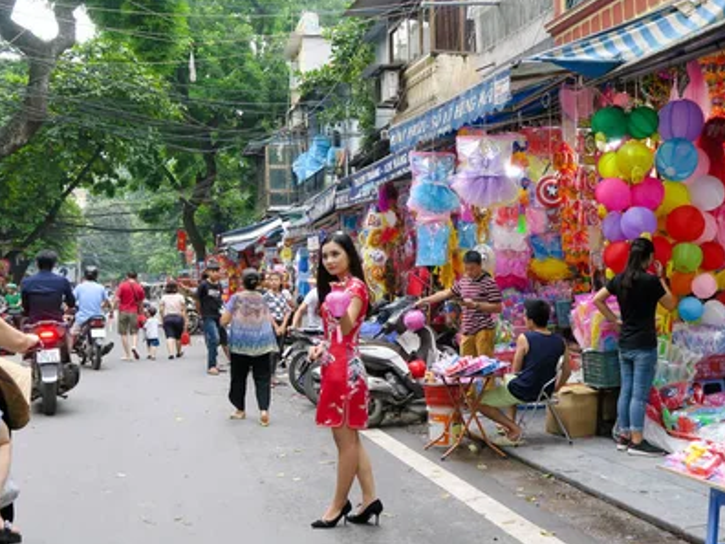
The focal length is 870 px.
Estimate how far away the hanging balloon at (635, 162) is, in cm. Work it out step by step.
Opposite edges: (635, 139), (635, 184)
True size ≈ 37.2 cm
Apparent size = 184 − 139 = 45 px
Distance = focal length × true size / apparent size = 870 × 37.2 / 45 = 719.2 cm
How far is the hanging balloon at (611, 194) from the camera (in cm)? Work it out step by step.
Opposite edges: (595, 194), (631, 194)
True size ≈ 30.9 cm
Apparent size = 631 − 595 = 36 px
Distance = focal length × true size / apparent size = 870 × 30.9 / 36 = 746.8 cm
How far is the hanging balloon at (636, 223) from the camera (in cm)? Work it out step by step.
Opposite edges: (620, 223), (657, 223)
True size ≈ 30.5 cm
Apparent size = 657 − 620 = 37 px
Distance = focal length × true size / apparent size = 870 × 30.5 / 37 = 717.2 cm
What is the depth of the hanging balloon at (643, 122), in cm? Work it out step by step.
Opposite edges: (643, 105), (643, 138)
True size ≈ 28.3 cm
Apparent size = 138 − 105 = 33 px
Distance = focal length × true size / apparent size = 870 × 28.3 / 33 = 746.1 cm
